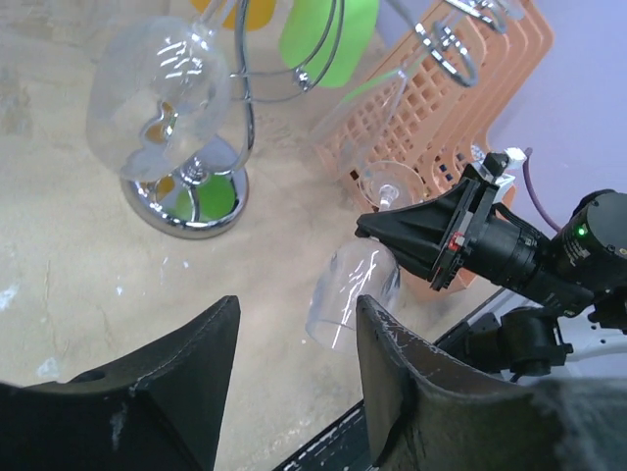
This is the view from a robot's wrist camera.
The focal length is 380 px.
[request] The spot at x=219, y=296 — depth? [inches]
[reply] The camera is 16.7 in from the spot at x=219, y=296.
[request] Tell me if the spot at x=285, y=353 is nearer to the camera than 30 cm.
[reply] nope
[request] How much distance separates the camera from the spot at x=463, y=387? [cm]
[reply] Around 6.5 cm.
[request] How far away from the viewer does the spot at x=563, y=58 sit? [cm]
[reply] It's about 67.3 cm away.
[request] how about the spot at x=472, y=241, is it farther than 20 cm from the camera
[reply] yep
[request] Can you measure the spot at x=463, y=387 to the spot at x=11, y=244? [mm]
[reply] Roughly 401 mm in a straight line.
